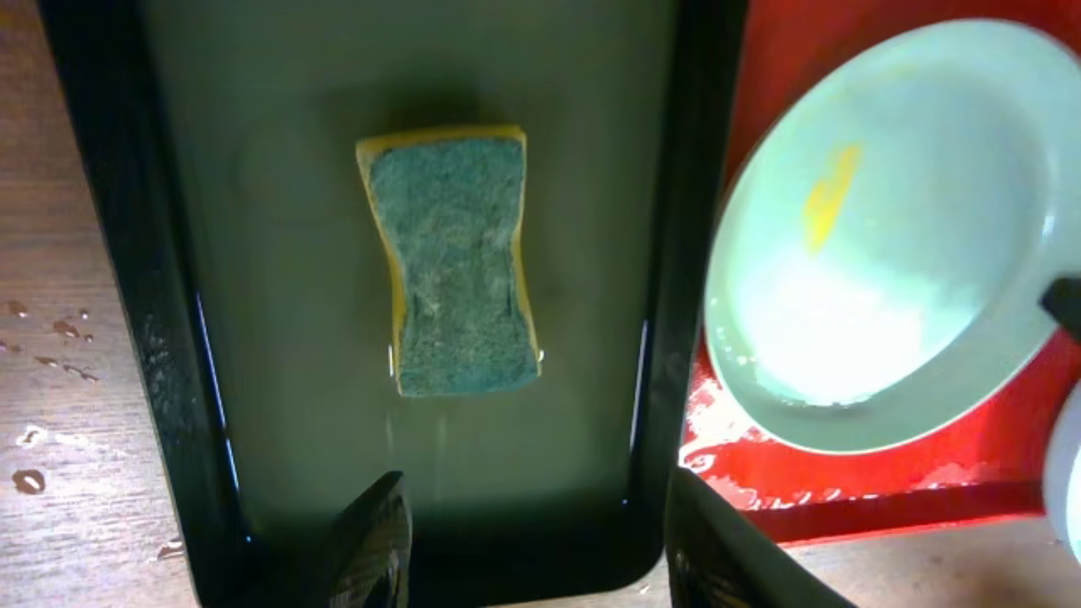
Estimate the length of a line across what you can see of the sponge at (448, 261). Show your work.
True span ≈ 9.6 cm
Opposite edges: (439, 128), (457, 394)
Apparent span = sqrt((457 - 439)^2 + (394 - 128)^2) = 267 px
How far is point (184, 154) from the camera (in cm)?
18.3
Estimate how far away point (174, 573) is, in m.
0.246
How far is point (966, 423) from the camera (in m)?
0.299
